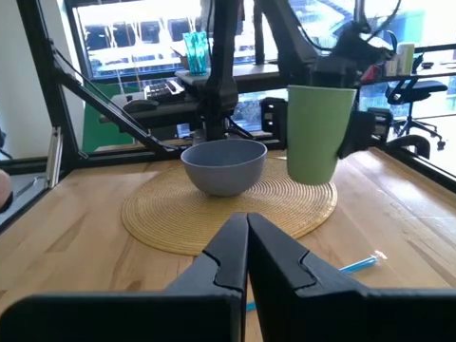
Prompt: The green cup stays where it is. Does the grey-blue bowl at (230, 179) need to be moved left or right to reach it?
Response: Right.

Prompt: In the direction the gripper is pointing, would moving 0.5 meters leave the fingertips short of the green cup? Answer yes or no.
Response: No.

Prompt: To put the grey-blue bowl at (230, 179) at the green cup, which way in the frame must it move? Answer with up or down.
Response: Up.

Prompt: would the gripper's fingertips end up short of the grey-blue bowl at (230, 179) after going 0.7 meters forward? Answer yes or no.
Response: No.

